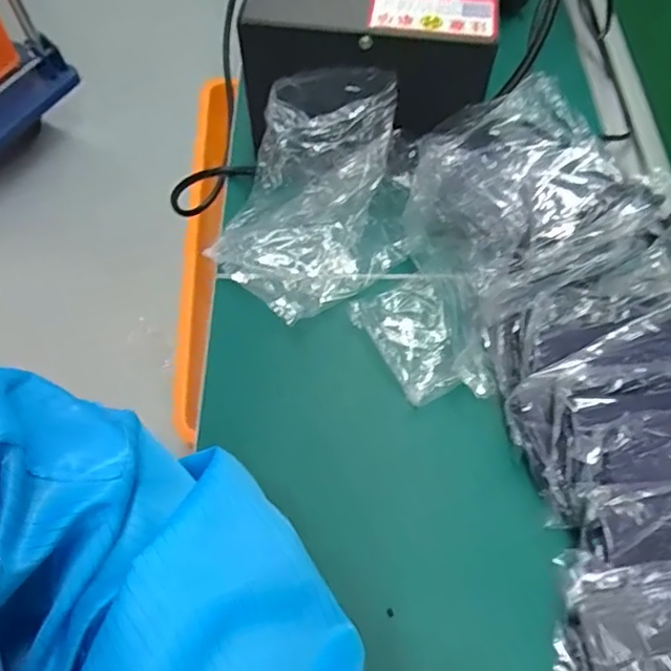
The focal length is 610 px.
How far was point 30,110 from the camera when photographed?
132.1 cm

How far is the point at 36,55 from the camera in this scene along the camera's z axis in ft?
4.561

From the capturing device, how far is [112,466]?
0.906 feet

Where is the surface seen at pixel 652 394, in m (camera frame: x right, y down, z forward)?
(0.166, 0.031, 0.316)

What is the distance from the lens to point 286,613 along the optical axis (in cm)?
26.4

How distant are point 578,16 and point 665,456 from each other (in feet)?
1.309

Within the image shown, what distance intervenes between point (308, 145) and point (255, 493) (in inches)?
9.10

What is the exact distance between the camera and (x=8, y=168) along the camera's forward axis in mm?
1433

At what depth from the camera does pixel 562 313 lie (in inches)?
13.47

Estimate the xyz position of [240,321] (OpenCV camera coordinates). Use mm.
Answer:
(-61, -9, 395)

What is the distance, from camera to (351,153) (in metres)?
0.420

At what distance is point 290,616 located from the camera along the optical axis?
26.3 cm

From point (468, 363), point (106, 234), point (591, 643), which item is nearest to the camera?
point (591, 643)

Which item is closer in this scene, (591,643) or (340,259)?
(591,643)

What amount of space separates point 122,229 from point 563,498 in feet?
4.139

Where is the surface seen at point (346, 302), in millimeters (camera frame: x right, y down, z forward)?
(7, -21, 395)

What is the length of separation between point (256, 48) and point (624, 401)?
0.990ft

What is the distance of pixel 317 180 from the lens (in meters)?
0.433

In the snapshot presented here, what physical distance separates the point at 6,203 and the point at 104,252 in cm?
23.4

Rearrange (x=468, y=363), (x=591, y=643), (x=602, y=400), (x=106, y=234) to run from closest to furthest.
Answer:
(x=591, y=643)
(x=602, y=400)
(x=468, y=363)
(x=106, y=234)

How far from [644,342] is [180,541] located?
0.259 m

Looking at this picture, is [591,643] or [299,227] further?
[299,227]

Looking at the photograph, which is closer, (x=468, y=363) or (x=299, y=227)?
(x=468, y=363)
